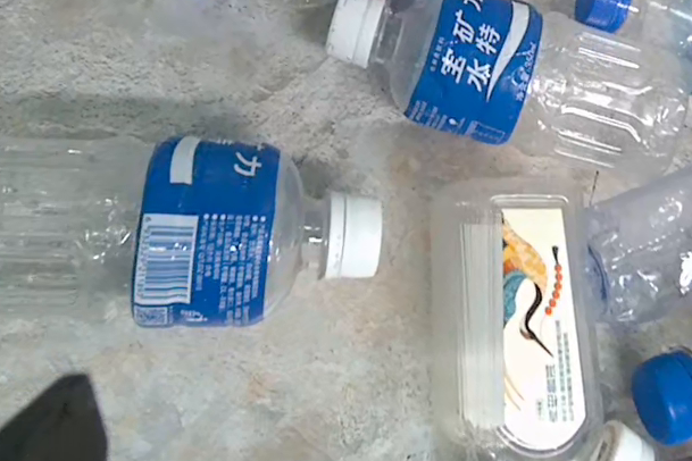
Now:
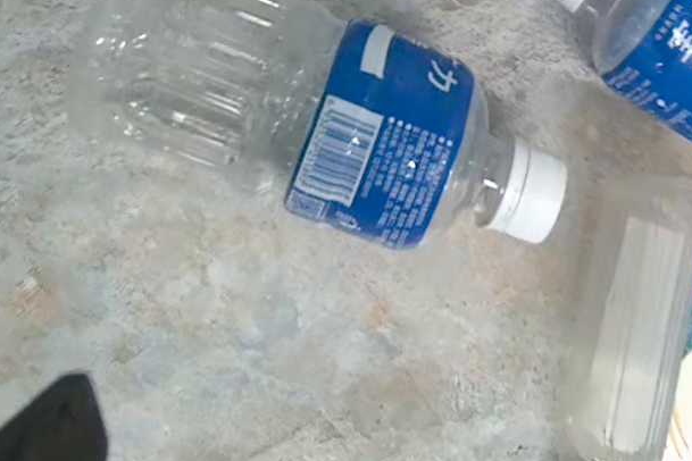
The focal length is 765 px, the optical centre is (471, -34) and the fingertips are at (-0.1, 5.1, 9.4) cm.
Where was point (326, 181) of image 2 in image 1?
[161, 289]
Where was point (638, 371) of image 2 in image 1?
[475, 354]
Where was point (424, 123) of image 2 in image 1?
[237, 209]
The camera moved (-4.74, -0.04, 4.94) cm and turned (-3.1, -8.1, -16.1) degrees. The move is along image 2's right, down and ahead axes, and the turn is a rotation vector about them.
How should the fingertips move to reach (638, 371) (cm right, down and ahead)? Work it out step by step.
Match in image 1: (475, 354)
Lens distortion: small
Without the rotation = (475, 354) rotated by (3.1, 8.1, 16.1) degrees = (481, 305)
Disparity in x = 481 − 638 = -157 px
Pixels from centre = 481 − 471 = 10 px
Depth = (focal length × move right − pixels from centre × move ahead) ÷ disparity = (765 × (-4.74) − 10 × 4.94) ÷ (-157) = (-3626.1 − 49.4) ÷ (-157) = -3675.5 ÷ (-157) = 23.4 cm
Right of the camera ≈ 5.1 cm
Down from the camera ≈ 11.6 cm
Offset = (right, down, depth) − fingertips = (5.1, 11.6, 23.4) − (-0.1, 5.1, 9.4) = (5.2, 6.5, 14.0) cm
Would closing now pinch that exact spot? no
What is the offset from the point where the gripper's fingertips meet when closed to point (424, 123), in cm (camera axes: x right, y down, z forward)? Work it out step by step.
Match in image 1: (237, 209)
Lens distortion: small
Without the rotation = (237, 209) rotated by (3.1, 8.1, 16.1) degrees = (303, 101)
Disparity in x = 303 − 424 = -121 px
Pixels from centre = 303 − 471 = -168 px
Depth = (focal length × move right − pixels from centre × move ahead) ÷ disparity = (765 × (-4.74) − (-168) × 4.94) ÷ (-121) = (-3626.1 − (-829.92)) ÷ (-121) = -2796.18 ÷ (-121) = 23.1 cm
Right of the camera ≈ -1.4 cm
Down from the camera ≈ 4.4 cm
Offset = (right, down, depth) − fingertips = (-1.4, 4.4, 23.1) − (-0.1, 5.1, 9.4) = (-1.3, -0.7, 13.7) cm
Would closing now pinch that exact spot? no
